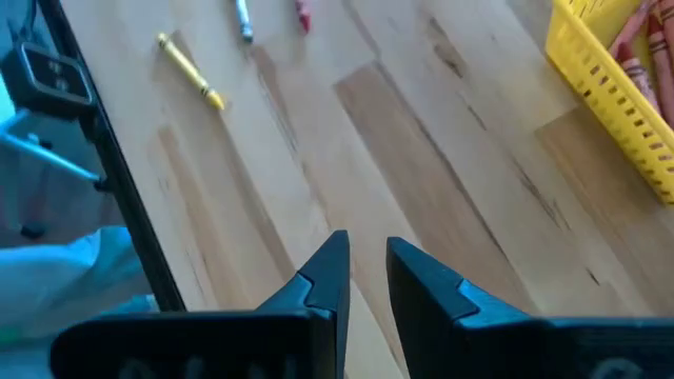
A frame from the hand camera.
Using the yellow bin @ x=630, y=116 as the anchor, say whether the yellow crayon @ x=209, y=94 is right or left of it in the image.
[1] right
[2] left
2
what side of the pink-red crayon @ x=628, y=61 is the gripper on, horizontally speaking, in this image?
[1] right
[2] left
2
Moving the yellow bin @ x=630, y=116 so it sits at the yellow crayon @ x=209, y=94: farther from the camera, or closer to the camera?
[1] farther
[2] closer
1
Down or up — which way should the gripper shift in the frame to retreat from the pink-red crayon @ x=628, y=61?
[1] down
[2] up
1
